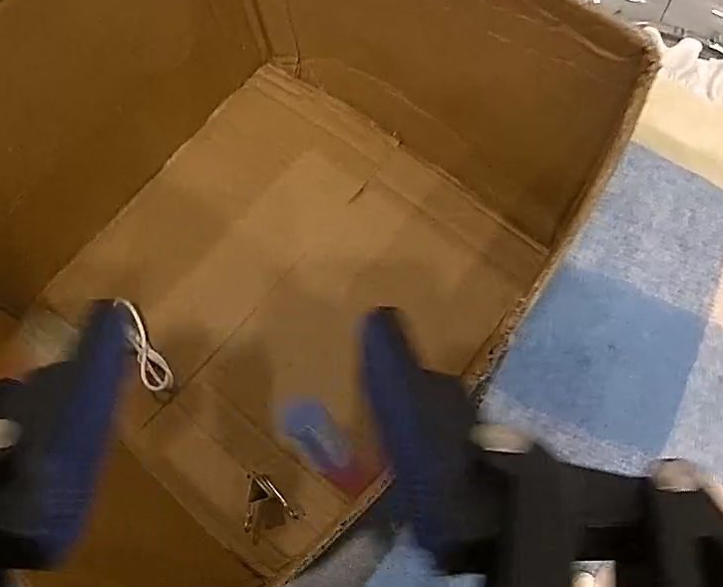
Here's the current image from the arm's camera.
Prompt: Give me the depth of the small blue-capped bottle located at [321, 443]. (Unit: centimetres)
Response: 37.0 centimetres

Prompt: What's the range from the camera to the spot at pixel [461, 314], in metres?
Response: 0.390 metres

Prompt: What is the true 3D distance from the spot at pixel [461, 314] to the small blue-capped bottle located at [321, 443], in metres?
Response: 0.117 metres

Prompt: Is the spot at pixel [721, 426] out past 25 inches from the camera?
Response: nope

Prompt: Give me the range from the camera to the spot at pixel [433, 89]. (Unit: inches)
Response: 14.0 inches

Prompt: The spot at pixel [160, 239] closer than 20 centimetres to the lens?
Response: nope

